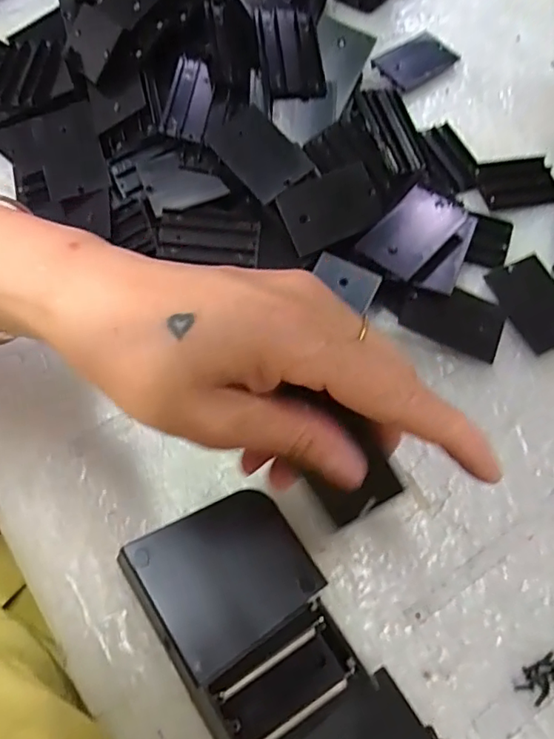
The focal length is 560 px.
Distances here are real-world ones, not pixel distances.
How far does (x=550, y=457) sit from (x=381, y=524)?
94mm

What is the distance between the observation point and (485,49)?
403mm

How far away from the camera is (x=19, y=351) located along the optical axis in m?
0.300

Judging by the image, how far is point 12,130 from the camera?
1.143 ft

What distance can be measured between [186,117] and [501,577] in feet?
0.961

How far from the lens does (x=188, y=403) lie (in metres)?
0.171

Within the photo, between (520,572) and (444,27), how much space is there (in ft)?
1.233

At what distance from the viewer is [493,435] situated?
0.289 metres

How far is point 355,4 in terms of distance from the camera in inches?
16.35

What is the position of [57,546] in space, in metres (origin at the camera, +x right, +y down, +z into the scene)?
(-0.105, 0.085, 0.267)

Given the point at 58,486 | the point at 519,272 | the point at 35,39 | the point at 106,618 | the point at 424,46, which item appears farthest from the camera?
the point at 424,46

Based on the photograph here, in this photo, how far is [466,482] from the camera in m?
0.279

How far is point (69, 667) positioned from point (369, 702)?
13.0cm

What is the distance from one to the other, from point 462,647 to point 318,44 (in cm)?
32.5

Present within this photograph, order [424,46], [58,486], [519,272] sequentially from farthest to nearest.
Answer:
[424,46] → [519,272] → [58,486]

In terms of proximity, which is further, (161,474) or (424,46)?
(424,46)

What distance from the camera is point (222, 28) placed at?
334 millimetres

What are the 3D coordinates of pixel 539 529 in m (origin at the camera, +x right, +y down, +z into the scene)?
(0.127, 0.078, 0.271)

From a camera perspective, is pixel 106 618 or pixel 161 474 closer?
pixel 106 618

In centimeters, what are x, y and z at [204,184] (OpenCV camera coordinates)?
(-4.2, -10.7, 32.2)

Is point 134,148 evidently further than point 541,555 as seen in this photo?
Yes

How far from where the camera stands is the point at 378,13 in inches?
16.34

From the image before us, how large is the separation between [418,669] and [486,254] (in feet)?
0.732
